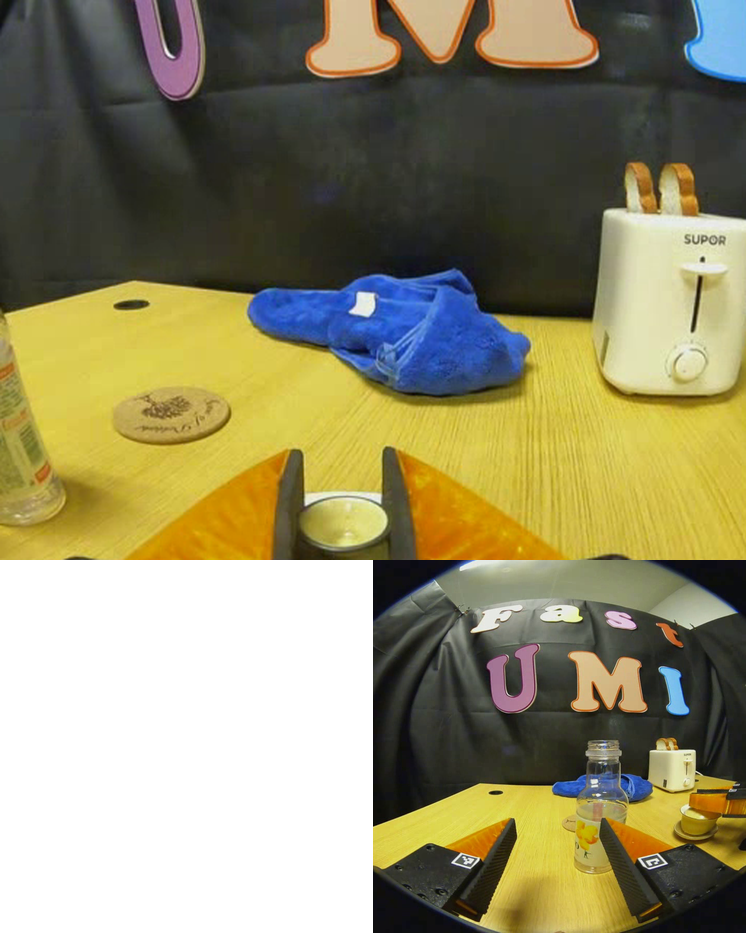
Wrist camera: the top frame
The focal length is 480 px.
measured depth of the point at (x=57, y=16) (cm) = 62.1
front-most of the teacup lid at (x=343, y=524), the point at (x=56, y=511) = teacup lid at (x=343, y=524)
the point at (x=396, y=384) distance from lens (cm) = 39.4
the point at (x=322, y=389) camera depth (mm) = 415
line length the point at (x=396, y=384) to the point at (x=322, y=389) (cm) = 7.1
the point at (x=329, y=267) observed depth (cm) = 67.3
